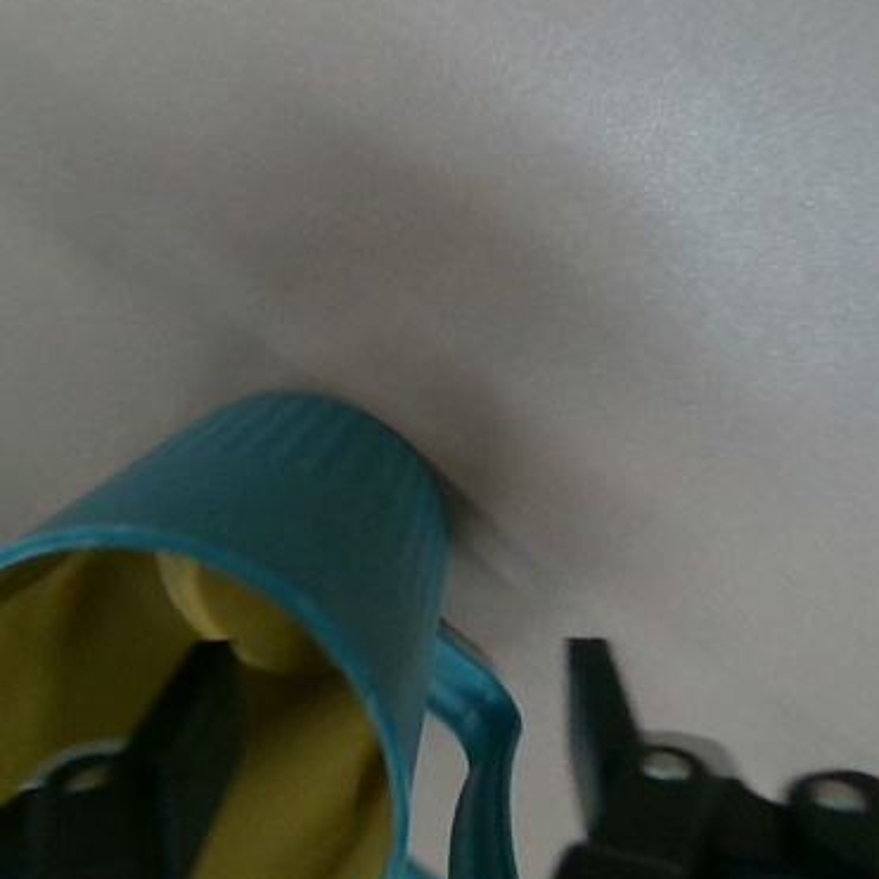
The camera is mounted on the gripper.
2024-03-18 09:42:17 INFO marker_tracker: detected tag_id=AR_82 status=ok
Is the loop handle located at (479, 773) beyond where the jaws end up after a 1 cm advance along their pointing direction? -> Yes.
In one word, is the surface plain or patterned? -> Plain
Horizontal alignment with the loop handle located at (479, 773) requires moving which way, left or right? Reply in plain English. -> Looks like right.
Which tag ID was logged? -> The logged tag ID was AR_82.
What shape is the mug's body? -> The mug's body is roughly cylindrical.
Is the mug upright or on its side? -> Lying on its side
Along the gripper frame's vertical axis, how far is the loop handle located at (479, 773) from where the gripper points? (Unit: cm) No need to be exact. Reply in plain English. -> I'd say 3 cm down.
